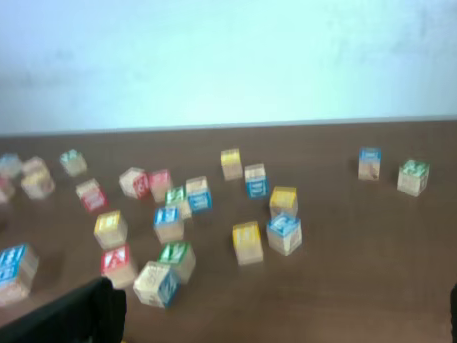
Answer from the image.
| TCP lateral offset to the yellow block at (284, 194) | Right 1.2 centimeters. |
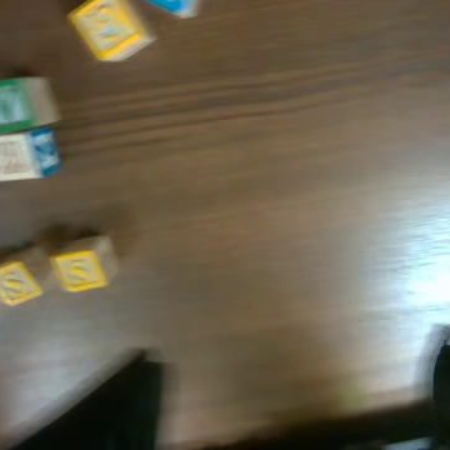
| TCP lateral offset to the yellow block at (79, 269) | Left 14.5 centimeters. |
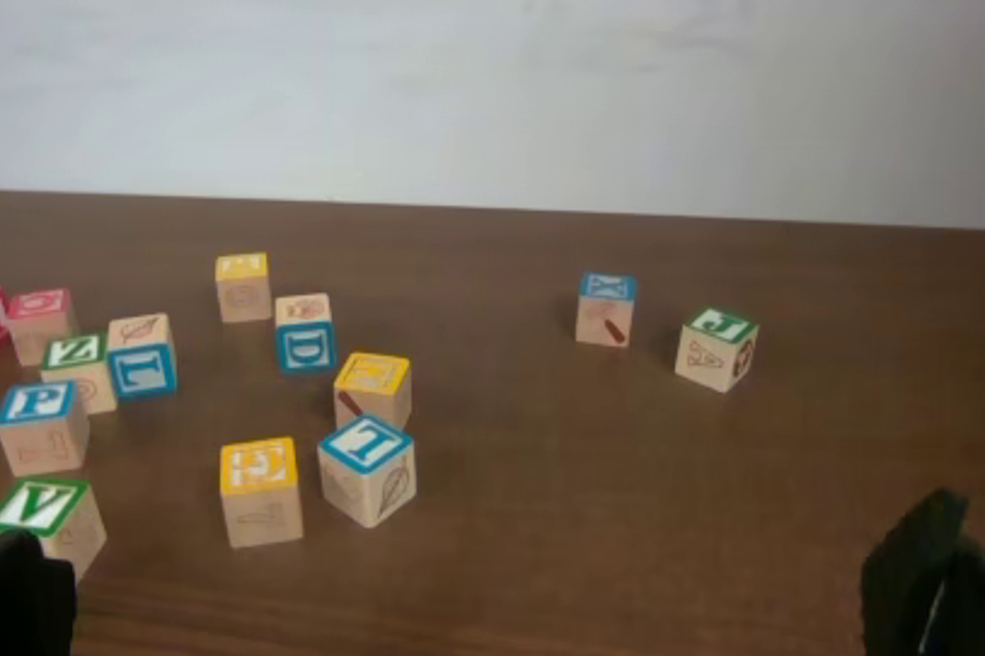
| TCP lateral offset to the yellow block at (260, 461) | Left 7.5 centimeters. |
